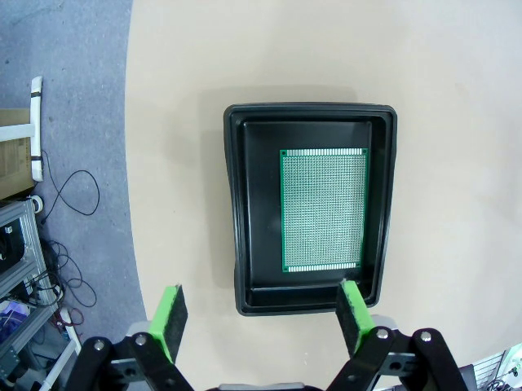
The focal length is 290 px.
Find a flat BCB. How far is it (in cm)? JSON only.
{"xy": [324, 210], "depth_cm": 26.4}
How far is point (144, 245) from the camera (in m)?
0.273
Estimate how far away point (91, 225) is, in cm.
118.0
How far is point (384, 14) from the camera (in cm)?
21.7
